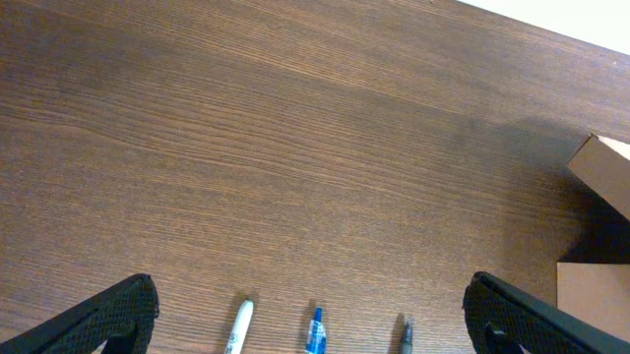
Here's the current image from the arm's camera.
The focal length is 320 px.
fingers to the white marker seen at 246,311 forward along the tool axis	107 millimeters
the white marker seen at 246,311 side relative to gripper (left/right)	Left
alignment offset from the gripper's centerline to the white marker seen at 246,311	54 millimeters to the left, 131 millimeters down
